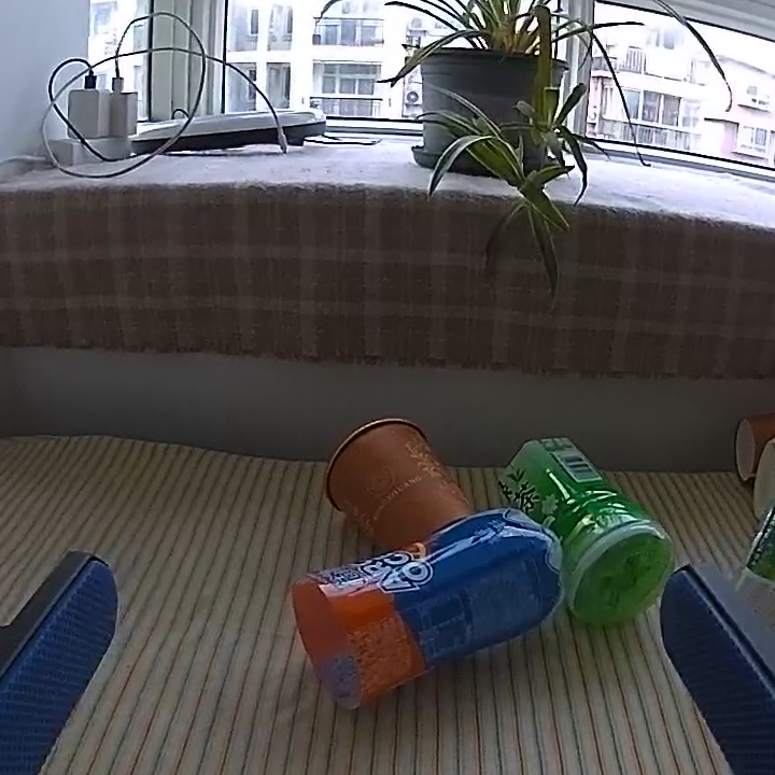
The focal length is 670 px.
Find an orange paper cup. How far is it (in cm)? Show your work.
Pixel: (389, 479)
Edge pixels: (348, 517), (436, 456)
Apparent size = √((436 - 348)² + (517 - 456)²) = 107 px
Real size ≈ 6.1 cm
Distance = focal length × real size / apparent size = 670 × 6.1 / 107 = 38.2 cm
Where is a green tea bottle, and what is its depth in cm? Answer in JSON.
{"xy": [616, 552], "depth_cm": 31.5}
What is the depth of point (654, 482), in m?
0.475
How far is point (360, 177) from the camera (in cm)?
49.9
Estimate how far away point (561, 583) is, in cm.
32.4
